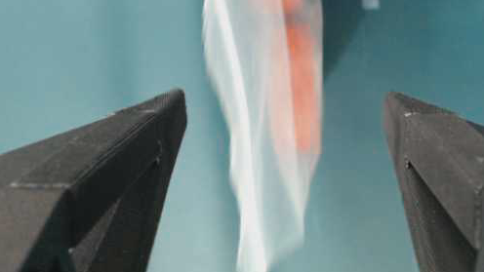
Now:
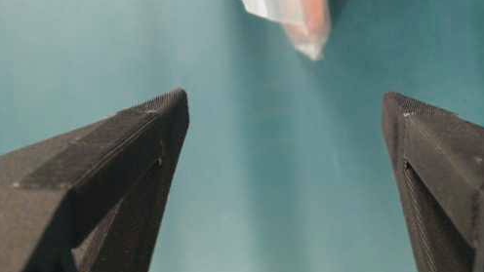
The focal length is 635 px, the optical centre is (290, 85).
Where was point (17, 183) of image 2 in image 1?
on the gripper
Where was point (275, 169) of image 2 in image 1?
hidden
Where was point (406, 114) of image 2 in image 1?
on the gripper
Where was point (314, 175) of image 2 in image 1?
hidden
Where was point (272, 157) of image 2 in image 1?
hidden
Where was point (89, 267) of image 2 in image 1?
on the gripper
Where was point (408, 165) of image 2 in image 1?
on the gripper
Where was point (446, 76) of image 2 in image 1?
hidden
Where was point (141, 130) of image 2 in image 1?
on the gripper
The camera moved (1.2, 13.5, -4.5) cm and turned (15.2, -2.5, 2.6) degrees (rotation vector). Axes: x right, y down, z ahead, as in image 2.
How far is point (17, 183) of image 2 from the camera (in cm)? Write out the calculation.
Match in image 1: it moves with the camera, so can't triangulate
Depth ~ 9.1 cm
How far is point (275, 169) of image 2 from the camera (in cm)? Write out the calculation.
Match in image 1: hidden, so can't triangulate
Depth ~ 40.8 cm
